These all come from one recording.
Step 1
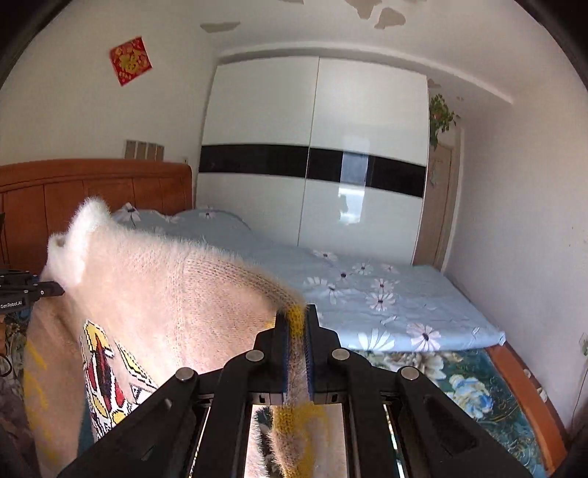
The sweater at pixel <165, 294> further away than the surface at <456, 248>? no
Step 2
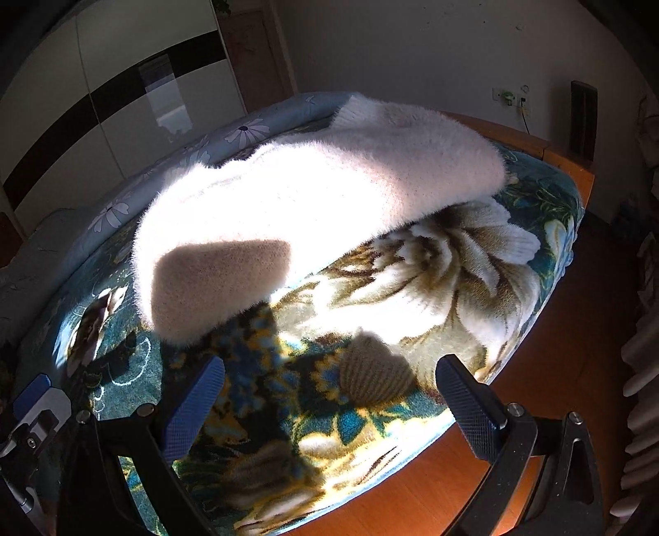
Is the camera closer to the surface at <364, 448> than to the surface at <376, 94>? yes
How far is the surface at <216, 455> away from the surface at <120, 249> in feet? roughly 1.6ft
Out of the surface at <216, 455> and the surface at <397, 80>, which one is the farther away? the surface at <397, 80>
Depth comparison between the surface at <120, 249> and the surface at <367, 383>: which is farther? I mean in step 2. the surface at <120, 249>
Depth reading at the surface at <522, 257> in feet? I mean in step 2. roughly 0.6ft
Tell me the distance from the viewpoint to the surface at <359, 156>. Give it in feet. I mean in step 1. roughly 5.6ft
